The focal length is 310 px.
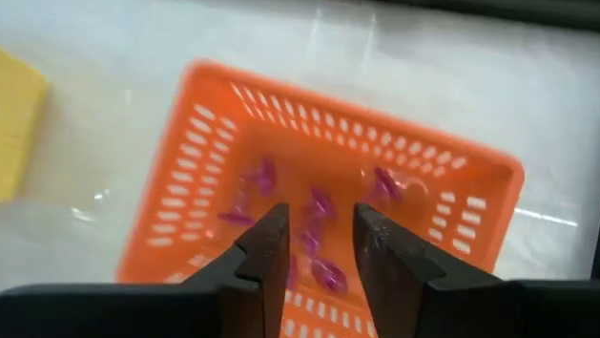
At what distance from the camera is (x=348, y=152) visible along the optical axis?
0.602ft

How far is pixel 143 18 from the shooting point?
0.209 metres

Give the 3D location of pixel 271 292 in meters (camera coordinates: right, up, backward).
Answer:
(-0.006, -0.026, -0.066)

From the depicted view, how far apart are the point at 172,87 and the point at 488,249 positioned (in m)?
0.199

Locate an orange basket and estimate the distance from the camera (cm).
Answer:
(348, 116), 13.8 cm

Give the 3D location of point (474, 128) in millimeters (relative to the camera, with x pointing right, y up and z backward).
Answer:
(102, 24, -181)

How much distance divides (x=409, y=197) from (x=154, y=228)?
139 mm

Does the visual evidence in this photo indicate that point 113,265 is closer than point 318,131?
No

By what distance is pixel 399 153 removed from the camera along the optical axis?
16.1cm

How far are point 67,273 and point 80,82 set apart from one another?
0.130 metres

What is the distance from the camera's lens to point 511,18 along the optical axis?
180 millimetres

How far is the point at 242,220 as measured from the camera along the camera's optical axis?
7.45 inches

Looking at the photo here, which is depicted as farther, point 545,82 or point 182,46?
point 182,46

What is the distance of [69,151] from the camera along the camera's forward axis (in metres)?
0.210

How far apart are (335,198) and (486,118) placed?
0.328ft

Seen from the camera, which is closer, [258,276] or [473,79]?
[258,276]

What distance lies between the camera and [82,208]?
20.6 centimetres

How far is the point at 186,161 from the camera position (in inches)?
6.20
